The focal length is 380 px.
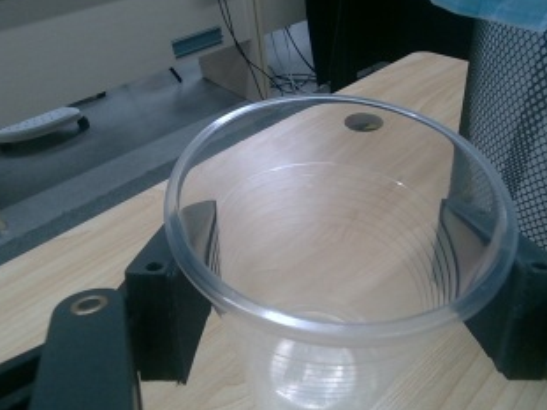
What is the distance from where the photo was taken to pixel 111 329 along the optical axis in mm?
62

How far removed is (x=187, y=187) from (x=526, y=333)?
7.7 cm

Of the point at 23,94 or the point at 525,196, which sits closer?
the point at 525,196

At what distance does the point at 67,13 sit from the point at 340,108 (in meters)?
1.360

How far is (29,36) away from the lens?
115.9cm

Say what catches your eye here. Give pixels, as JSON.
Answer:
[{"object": "clear cup", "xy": [338, 250]}]

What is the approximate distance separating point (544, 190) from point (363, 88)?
41.0 centimetres

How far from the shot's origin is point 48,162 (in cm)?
164.5

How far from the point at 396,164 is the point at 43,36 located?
137.6 centimetres

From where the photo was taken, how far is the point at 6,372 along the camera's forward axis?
63mm

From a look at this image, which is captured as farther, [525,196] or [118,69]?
[118,69]

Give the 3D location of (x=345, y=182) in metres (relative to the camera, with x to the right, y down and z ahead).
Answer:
(0.028, -0.009, 0.146)

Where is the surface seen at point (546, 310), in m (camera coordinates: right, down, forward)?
(0.051, 0.020, 0.069)

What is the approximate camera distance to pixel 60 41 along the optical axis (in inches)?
47.72

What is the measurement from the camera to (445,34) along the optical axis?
1.333 meters

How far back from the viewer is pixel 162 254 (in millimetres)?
78

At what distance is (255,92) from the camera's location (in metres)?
1.788

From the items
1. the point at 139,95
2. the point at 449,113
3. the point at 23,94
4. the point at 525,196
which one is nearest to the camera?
the point at 525,196
